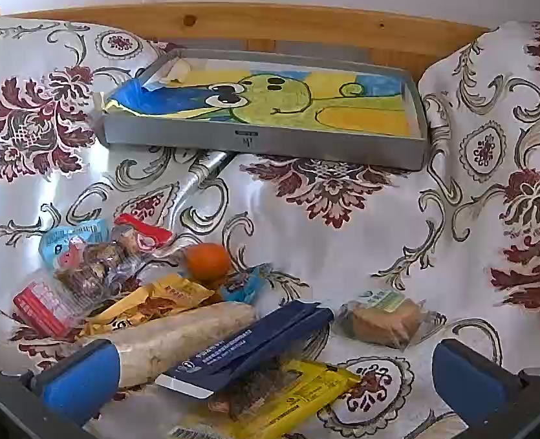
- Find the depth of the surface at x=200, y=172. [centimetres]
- Estimated at 48.6 cm.
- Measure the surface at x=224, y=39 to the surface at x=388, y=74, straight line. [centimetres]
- About 25.4 cm.
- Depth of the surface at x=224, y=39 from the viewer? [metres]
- It's 0.701 m away.
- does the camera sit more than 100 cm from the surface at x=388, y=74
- no
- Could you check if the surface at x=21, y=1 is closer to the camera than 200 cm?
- yes
